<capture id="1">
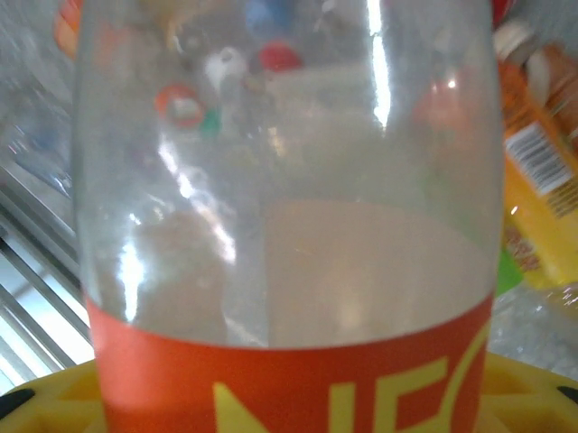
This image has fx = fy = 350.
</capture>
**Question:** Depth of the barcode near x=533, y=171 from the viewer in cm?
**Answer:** The barcode near x=533, y=171 appears at a camera distance of 17.8 centimeters.

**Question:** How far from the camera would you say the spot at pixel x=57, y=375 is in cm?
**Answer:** Measured from the camera, the spot at pixel x=57, y=375 is 6.9 centimeters away.

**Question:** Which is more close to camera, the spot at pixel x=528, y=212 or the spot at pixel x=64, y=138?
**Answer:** In the comparison between the spot at pixel x=528, y=212 and the spot at pixel x=64, y=138, the closer to the camera is the spot at pixel x=528, y=212.

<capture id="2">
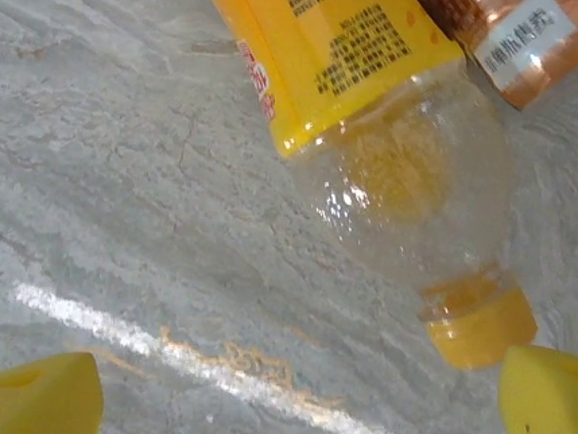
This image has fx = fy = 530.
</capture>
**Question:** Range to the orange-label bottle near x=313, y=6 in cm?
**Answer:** As far as I can tell, the orange-label bottle near x=313, y=6 is 13.3 centimeters from the camera.

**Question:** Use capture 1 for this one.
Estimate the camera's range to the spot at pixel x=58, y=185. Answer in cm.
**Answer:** The spot at pixel x=58, y=185 has a depth from the camera of 30.8 centimeters.

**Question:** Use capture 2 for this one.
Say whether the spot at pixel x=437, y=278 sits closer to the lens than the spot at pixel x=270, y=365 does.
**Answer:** yes

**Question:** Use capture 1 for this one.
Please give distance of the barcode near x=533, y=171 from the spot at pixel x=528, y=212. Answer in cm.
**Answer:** distance from the barcode near x=533, y=171 to the spot at pixel x=528, y=212 is roughly 2.1 centimeters

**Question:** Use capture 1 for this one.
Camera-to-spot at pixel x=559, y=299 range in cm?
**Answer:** Relative to the camera, the spot at pixel x=559, y=299 sits at a depth of 20.6 centimeters.

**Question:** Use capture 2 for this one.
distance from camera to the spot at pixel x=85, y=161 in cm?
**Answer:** The image puts the spot at pixel x=85, y=161 at a depth of 20.9 centimeters.

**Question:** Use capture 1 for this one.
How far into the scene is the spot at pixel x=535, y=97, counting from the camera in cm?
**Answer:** The range from the camera to the spot at pixel x=535, y=97 is 20.4 centimeters.

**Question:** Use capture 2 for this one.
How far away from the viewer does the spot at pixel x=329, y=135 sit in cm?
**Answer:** From the lens, the spot at pixel x=329, y=135 is about 13.8 centimeters away.

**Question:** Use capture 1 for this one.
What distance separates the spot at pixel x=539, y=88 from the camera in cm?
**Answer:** Measured from the camera, the spot at pixel x=539, y=88 is 20.4 centimeters away.

